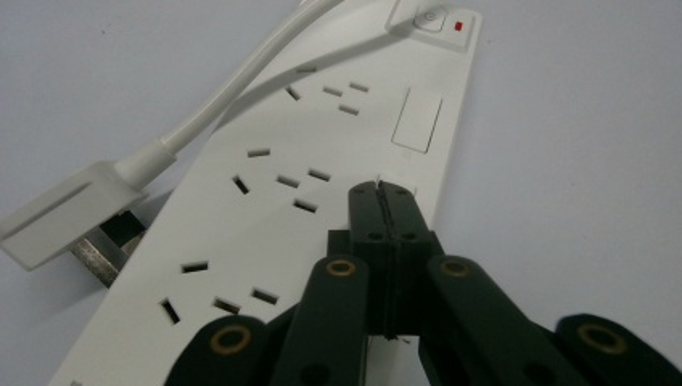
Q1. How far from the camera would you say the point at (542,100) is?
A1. about 7.0 inches

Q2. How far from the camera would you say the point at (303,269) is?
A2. about 4.2 inches

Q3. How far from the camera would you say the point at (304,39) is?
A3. about 6.0 inches

